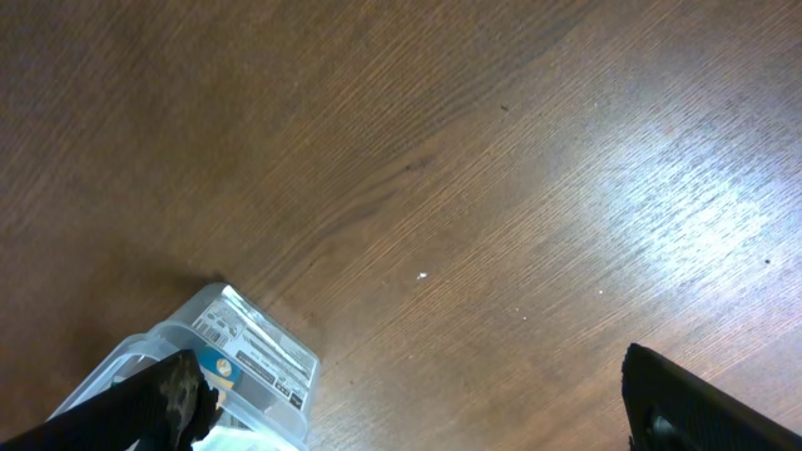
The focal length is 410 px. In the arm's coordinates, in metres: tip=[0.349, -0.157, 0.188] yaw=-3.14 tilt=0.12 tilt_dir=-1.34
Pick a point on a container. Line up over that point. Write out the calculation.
Container: pixel (260, 365)
Going straight down, the gripper lands at: (407, 187)
Gap right in the image ≈ -0.096 m
Gap up in the image ≈ -0.110 m
Image right, in the arm's axes = (cos(yaw), sin(yaw)) = (cos(-3.14), sin(-3.14)) = (-1.000, -0.002)
Image up, in the arm's axes = (-sin(yaw), cos(yaw)) = (0.002, -1.000)
Move = gap right × image right + gap up × image up = -0.096 × (-1.000, -0.002) + (-0.110) × (0.002, -1.000) = (0.096, 0.110) m
New position = tip + move = (0.349, -0.157) + (0.096, 0.110) = (0.445, -0.047) m
Length of the move = √(0.096² + 0.110²) = 0.146 m
Lined up to begin with (within 0.02 m)? 0.146 ≥ 0.02, so no
